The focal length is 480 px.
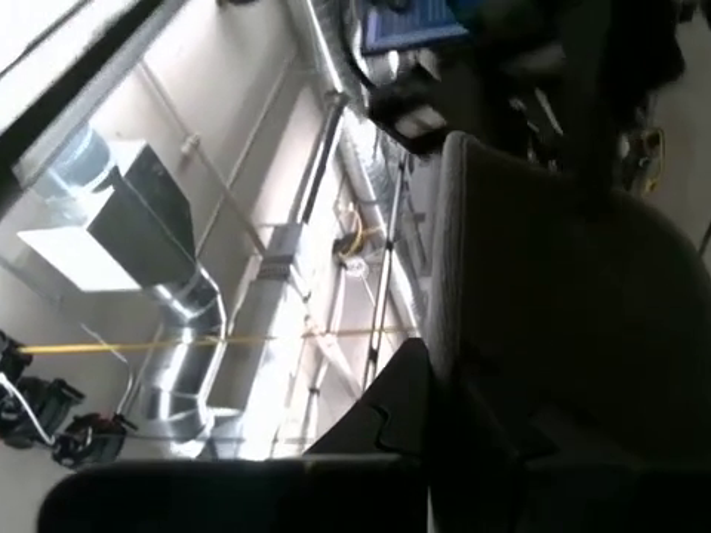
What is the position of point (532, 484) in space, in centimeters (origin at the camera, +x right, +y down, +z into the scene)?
(1.9, 2.4, 5.1)

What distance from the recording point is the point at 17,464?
1917mm

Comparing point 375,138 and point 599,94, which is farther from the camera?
point 375,138

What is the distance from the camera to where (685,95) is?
3.17 metres

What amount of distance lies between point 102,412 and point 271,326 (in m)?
1.23

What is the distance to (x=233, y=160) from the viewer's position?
358.5cm

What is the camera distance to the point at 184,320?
2478 millimetres

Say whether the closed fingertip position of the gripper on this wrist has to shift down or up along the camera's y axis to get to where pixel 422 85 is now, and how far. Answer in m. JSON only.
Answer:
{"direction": "up", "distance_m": 0.112}

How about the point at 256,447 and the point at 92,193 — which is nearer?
the point at 92,193

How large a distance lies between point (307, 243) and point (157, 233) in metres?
1.83

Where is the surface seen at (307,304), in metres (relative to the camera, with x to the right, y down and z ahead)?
(-0.370, 0.297, 3.800)

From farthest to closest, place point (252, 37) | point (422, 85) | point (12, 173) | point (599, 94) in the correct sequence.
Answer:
point (252, 37) > point (12, 173) > point (422, 85) > point (599, 94)

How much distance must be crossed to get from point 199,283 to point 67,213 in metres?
0.72

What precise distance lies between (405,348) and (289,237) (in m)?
3.72

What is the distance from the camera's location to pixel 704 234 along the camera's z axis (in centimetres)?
295.5

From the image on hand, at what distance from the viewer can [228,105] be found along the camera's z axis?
11.689 ft

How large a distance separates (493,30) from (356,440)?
0.649 ft

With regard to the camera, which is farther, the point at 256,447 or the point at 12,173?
the point at 256,447

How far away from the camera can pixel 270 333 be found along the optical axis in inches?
130.28

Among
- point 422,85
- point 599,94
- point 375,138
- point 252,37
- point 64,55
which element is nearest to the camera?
point 599,94

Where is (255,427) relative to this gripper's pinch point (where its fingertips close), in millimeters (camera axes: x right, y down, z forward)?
(-638, 986, 2926)

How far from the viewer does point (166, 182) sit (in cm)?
216.8

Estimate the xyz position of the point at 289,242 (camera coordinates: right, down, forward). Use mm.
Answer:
(-501, -188, 3755)

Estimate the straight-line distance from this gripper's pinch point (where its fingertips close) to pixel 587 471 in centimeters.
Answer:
6.9

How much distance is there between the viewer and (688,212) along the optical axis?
3.20 m

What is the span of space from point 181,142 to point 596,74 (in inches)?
126.19

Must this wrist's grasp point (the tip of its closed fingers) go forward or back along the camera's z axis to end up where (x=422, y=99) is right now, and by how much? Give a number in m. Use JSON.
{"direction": "forward", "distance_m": 0.139}
